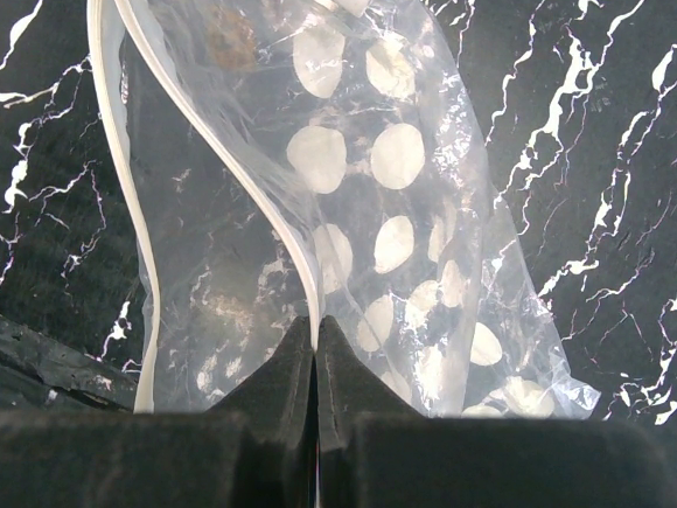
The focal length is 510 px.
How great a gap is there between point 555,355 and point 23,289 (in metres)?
0.359

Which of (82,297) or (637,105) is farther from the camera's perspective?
(637,105)

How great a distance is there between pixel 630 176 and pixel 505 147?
9.0 cm

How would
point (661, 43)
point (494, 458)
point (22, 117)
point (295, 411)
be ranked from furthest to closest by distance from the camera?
point (661, 43)
point (22, 117)
point (295, 411)
point (494, 458)

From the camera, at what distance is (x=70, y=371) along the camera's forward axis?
0.329 metres

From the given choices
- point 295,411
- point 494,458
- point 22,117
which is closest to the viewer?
point 494,458

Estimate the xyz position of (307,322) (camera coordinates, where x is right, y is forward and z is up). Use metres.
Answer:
(-0.009, 0.138, -0.019)

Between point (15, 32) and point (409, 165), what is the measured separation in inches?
10.07

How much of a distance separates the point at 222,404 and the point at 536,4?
34.3 centimetres

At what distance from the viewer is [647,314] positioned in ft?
1.181

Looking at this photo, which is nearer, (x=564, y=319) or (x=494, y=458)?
(x=494, y=458)

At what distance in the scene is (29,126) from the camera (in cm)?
30.9

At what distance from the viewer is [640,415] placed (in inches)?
14.46

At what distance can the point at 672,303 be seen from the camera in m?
0.361

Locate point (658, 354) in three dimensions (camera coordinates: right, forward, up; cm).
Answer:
(22.8, 36.4, -7.2)

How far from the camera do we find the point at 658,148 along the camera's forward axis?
0.349m

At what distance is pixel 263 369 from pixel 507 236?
0.277 metres

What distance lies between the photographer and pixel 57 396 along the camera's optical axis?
1.081ft

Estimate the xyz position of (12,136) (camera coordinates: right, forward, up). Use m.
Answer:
(-0.204, 0.308, 0.074)

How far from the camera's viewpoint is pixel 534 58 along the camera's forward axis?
335 millimetres

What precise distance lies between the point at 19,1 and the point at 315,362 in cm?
32.3

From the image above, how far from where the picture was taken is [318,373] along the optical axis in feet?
0.337
